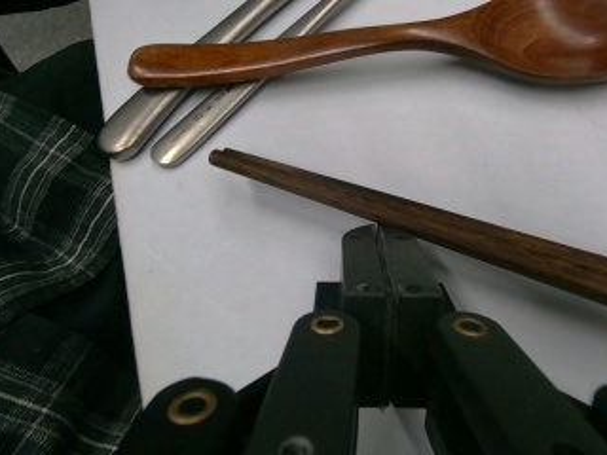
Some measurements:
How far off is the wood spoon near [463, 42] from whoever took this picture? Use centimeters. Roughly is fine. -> 13 centimeters
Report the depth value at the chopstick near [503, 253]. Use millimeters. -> 75 millimeters
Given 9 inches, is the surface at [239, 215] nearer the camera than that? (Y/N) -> Y
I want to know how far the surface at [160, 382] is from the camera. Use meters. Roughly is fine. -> 0.11 meters
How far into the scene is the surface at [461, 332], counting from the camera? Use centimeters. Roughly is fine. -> 6 centimeters
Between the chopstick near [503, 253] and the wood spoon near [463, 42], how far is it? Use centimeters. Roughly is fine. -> 8 centimeters
